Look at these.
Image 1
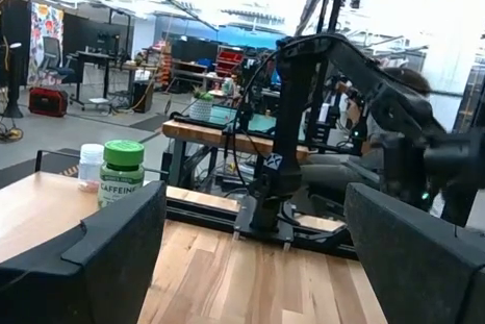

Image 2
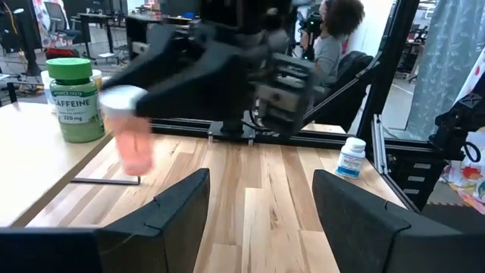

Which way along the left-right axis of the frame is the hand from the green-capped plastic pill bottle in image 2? right
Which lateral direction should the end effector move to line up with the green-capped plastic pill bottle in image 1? left
